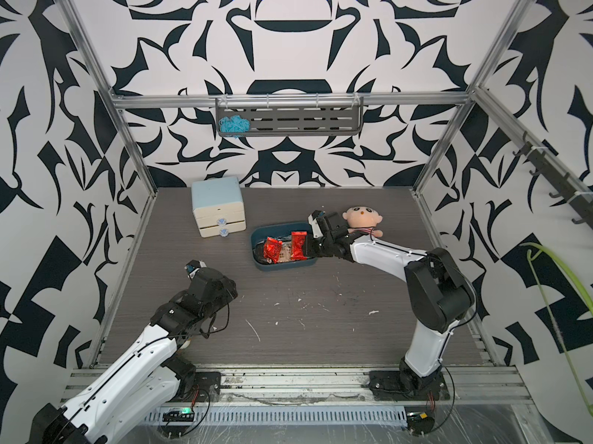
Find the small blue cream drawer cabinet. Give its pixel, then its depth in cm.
(217, 205), 96.7 cm
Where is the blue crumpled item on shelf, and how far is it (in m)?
(235, 124), 0.920 m
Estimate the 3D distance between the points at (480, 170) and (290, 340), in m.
0.81
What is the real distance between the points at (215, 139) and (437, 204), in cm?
92.4
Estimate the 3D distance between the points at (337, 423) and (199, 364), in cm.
39.3
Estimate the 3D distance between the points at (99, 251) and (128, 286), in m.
0.15
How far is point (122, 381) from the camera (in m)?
0.46
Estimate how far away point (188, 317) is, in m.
0.57
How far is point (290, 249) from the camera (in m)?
0.97
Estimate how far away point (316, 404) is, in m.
0.73
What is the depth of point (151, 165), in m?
1.16
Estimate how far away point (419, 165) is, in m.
1.17
